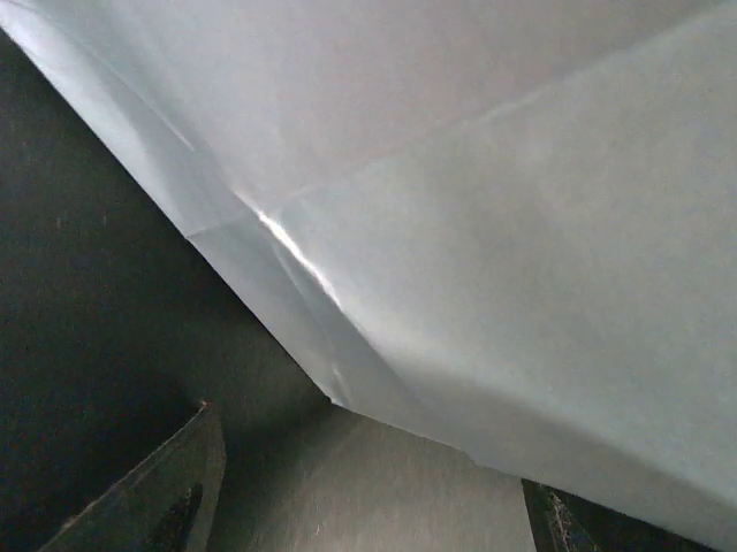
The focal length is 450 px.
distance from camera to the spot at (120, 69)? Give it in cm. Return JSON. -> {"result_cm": 7.8}
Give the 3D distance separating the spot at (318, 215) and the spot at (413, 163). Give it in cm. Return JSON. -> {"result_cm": 1.9}
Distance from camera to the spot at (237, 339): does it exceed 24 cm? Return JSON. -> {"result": false}
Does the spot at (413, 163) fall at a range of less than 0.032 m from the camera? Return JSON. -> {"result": false}
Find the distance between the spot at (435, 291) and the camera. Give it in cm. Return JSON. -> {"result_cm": 6.8}
